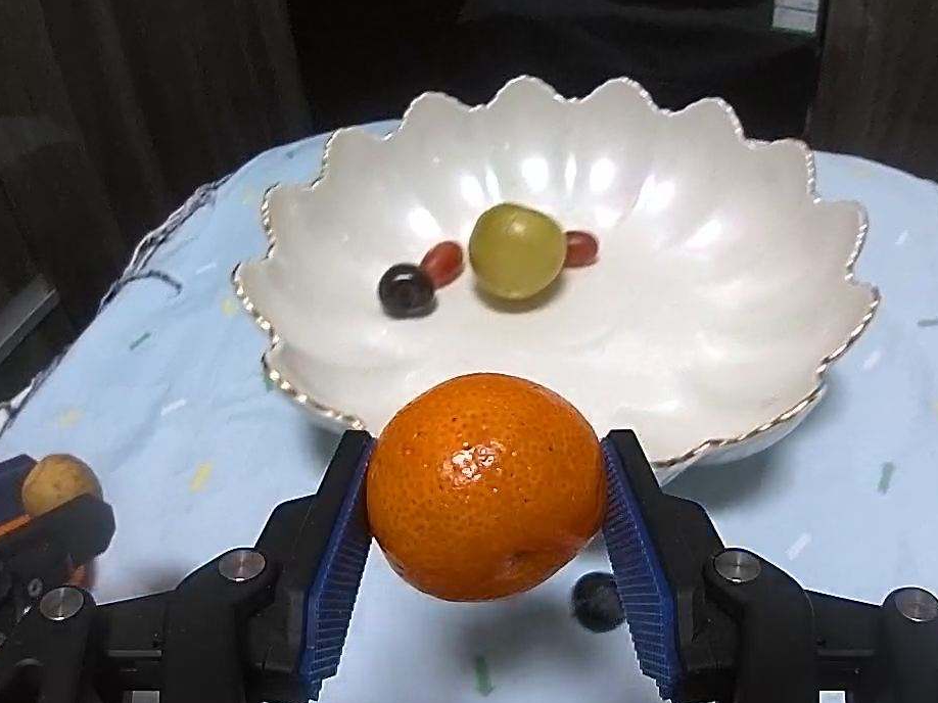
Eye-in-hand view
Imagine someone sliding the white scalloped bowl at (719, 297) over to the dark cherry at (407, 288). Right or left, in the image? left
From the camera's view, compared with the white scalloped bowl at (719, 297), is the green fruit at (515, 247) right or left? left
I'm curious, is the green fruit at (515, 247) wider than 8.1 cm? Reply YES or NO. NO
